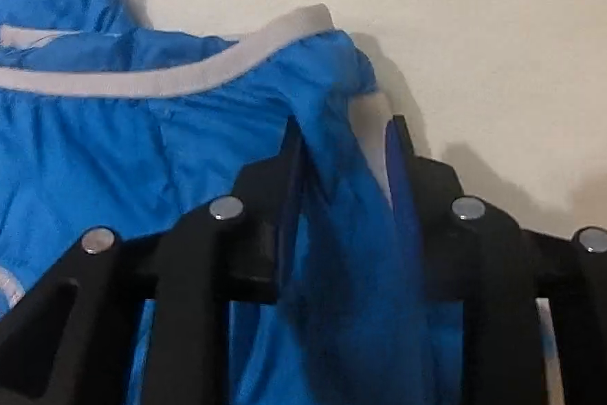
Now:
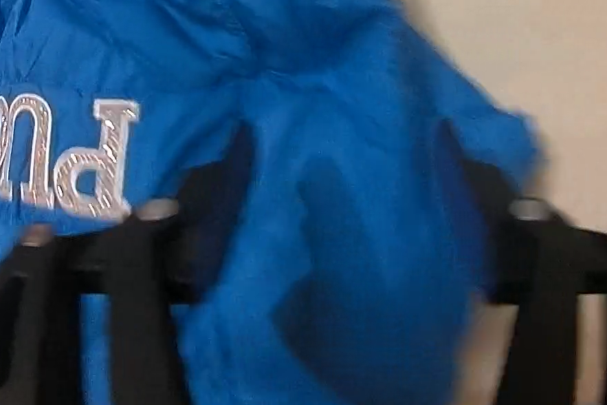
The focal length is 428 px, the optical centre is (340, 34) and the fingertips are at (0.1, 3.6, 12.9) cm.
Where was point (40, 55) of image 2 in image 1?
[6, 220]
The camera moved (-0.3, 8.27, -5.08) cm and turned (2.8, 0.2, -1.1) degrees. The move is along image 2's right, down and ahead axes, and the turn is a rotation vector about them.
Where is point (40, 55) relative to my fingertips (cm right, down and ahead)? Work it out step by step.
Same point in image 1: (6, 220)
Lens distortion: too large to triangulate
Depth by eye: about 21.7 cm
Right of the camera: about -18.6 cm
Down from the camera: about 1.3 cm
From the fingertips = (right, down, depth) - fingertips = (-18.6, 1.3, 21.7) - (0.1, 3.6, 12.9) = (-18.7, -2.3, 8.8) cm
Would closing now pinch that exact spot? no
